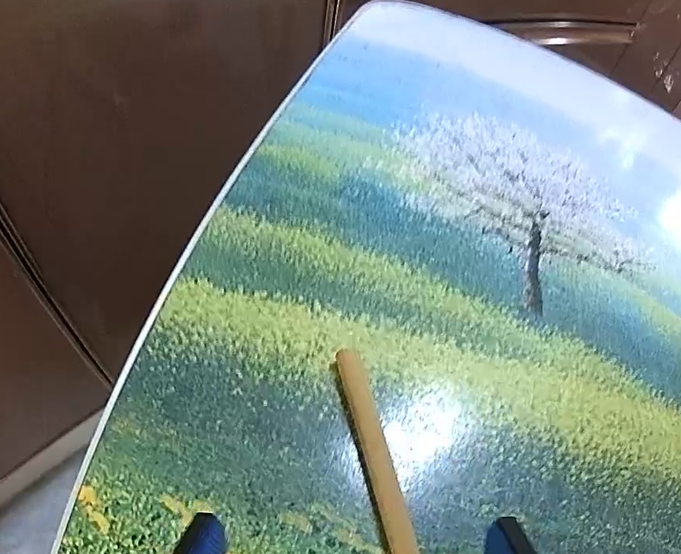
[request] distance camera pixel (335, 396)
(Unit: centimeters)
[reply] The depth is 14.4 centimeters.
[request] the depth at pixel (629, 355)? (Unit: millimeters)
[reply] 169 millimeters from the camera.
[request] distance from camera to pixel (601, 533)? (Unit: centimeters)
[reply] The depth is 12.6 centimeters.
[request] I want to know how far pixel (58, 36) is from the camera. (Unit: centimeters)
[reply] I'd estimate 20.9 centimeters.
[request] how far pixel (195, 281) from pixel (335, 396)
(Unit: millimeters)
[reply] Around 63 millimeters, point to point.
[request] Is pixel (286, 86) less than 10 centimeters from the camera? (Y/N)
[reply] N.
